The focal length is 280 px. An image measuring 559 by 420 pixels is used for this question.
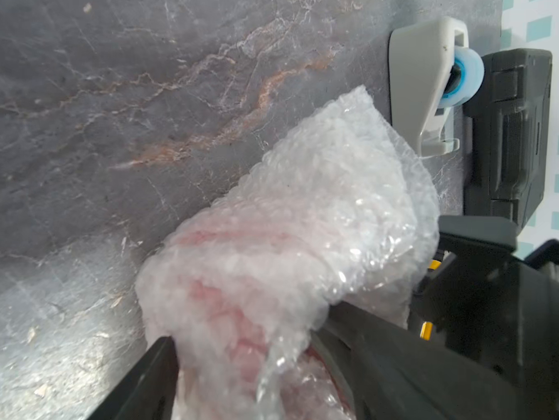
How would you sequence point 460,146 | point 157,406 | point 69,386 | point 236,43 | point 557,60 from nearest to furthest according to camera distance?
point 157,406 < point 69,386 < point 236,43 < point 460,146 < point 557,60

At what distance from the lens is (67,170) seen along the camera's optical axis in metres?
0.114

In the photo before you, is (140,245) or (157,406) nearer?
(157,406)

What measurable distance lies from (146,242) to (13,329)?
0.196 feet

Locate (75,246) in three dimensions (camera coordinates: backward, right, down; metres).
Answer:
(-0.120, -0.092, 0.015)

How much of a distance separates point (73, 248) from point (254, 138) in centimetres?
11.2

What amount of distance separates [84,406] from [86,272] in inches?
2.37

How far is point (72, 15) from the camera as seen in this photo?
0.109 m

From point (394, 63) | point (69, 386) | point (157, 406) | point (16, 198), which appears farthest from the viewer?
point (394, 63)

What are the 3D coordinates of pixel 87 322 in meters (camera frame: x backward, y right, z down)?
(-0.126, -0.090, 0.049)

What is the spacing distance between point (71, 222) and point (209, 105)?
0.289 feet

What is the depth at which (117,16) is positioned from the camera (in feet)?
0.391

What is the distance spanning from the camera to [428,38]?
0.807 feet

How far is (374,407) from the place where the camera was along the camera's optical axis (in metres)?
0.083

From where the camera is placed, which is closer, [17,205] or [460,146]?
[17,205]

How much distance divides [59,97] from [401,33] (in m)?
0.276

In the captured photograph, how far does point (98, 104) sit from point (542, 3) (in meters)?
0.676

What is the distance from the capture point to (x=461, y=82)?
0.824ft

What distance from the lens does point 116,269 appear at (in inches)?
5.18

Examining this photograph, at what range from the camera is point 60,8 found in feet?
0.347

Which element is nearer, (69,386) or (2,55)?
(2,55)

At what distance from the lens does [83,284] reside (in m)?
0.123

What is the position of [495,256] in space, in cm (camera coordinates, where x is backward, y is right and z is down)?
(-12.7, 9.2, 1.8)
